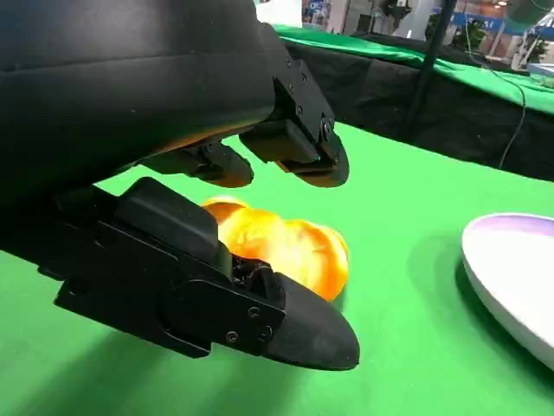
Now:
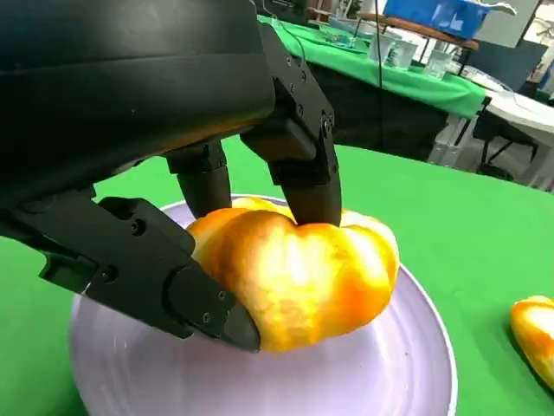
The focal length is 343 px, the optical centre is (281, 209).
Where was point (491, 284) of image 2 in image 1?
out of view
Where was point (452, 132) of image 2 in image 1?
out of view
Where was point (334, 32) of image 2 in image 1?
[547, 79]
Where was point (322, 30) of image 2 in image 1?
[534, 77]
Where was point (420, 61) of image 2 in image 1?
out of view
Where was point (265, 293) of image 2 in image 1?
out of view
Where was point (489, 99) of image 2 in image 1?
out of view
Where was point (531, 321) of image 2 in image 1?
out of view
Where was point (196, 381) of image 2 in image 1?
out of view
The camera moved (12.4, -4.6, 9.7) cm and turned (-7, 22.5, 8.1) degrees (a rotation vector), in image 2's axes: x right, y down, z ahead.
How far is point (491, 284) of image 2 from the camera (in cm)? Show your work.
In image 1: out of view, so can't triangulate
Depth ~ 28.9 cm
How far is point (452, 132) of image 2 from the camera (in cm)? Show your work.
In image 1: out of view, so can't triangulate
Depth ~ 85.9 cm
